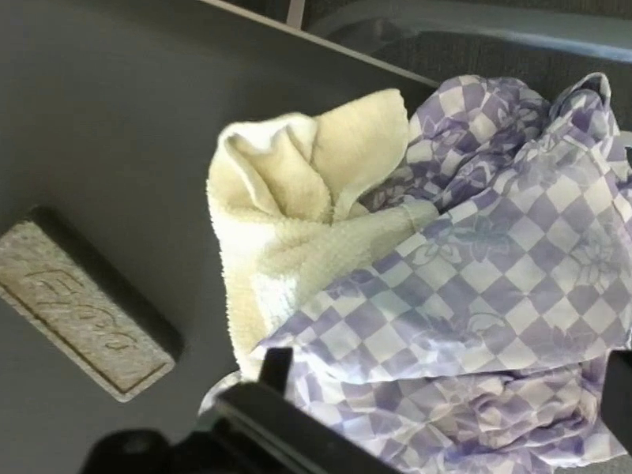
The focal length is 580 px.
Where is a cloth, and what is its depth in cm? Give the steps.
Pixel: (298, 164)
Opposite edges: (221, 255), (433, 208)
Apparent span = √((433 - 221)² + (255 - 208)²) = 217 px
True span ≈ 12.3 cm
Distance from the camera = focal length × true span / apparent span = 580 × 12.3 / 217 = 32.9 cm
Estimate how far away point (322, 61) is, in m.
0.325
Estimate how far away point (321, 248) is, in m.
0.296
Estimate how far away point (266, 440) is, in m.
0.103
